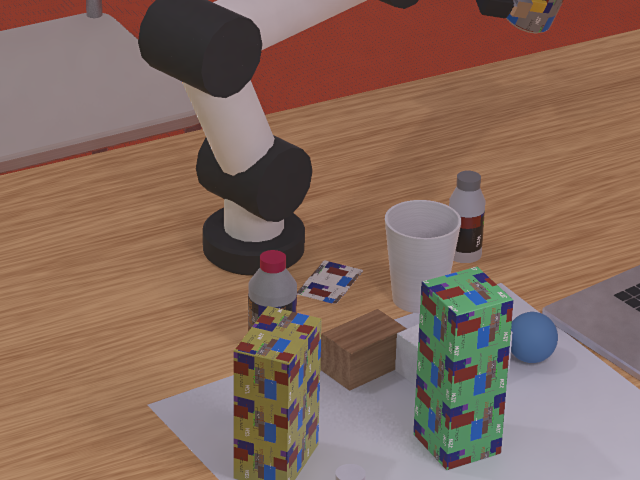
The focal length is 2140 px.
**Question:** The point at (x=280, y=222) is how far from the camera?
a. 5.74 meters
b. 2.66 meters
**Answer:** b

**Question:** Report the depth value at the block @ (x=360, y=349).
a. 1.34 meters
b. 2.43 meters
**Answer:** b

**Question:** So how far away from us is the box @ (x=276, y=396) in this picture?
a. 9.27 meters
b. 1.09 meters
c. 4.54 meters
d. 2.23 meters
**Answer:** d

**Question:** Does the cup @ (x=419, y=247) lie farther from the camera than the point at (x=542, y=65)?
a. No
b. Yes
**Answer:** a

